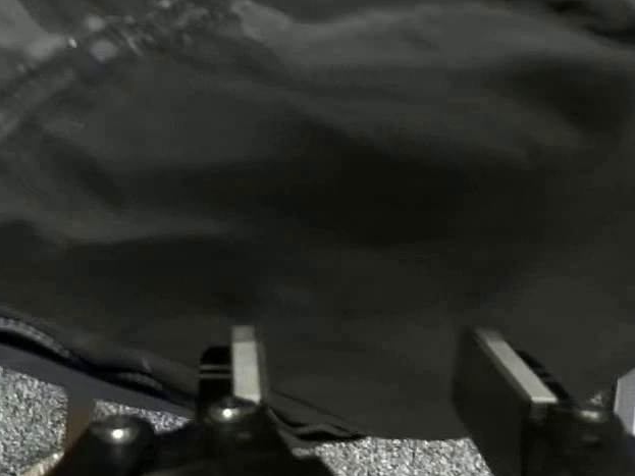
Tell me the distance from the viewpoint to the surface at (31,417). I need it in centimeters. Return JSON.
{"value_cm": 81.7}
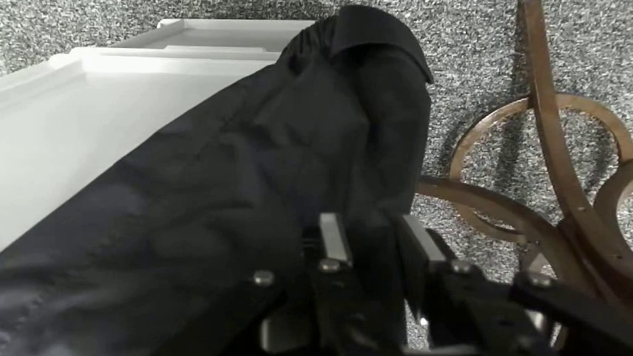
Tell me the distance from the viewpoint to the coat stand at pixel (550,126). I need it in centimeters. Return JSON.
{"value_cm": 67.2}
